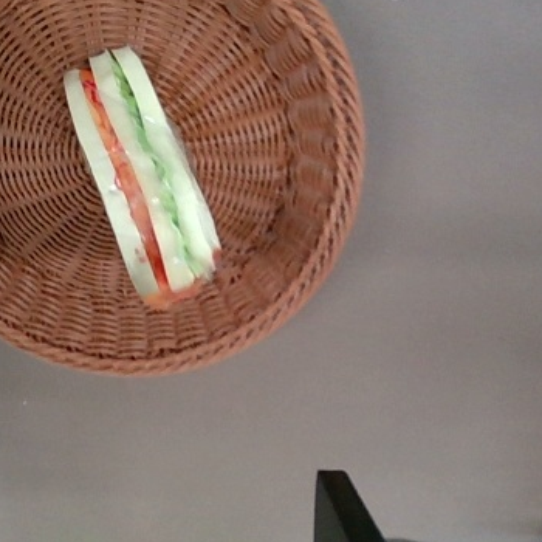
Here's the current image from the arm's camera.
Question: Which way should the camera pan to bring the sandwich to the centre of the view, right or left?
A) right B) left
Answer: B)

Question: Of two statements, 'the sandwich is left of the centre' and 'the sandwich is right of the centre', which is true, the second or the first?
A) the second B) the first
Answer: B)

